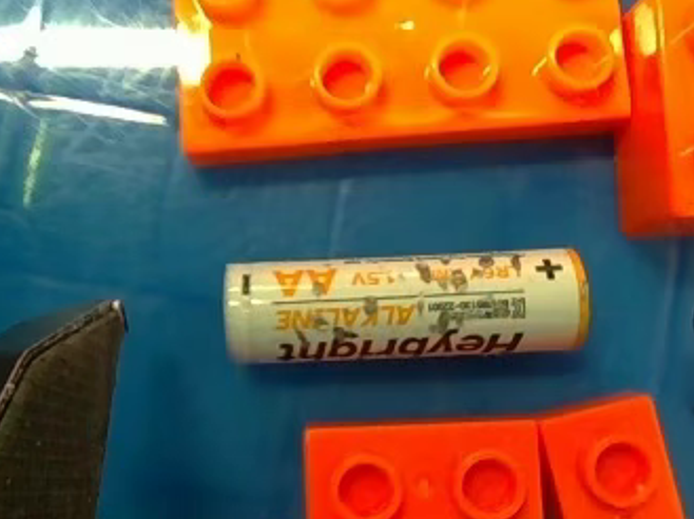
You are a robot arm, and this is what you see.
From where this photo was taken, how far away is the long orange brick at 397,32 (centimeters)? Just the number.
Answer: 11.4
How far is the long orange brick at 397,32 to the battery at 406,309 (centimeters)? Just the number.
Answer: 3.8
How wide do my fingers need to spread to hold the battery at 406,309 (centimeters)? Just the number.
Answer: 1.3
how long the battery at 406,309 in real life
Report lengths in centimeters. Just the number.
Answer: 4.6
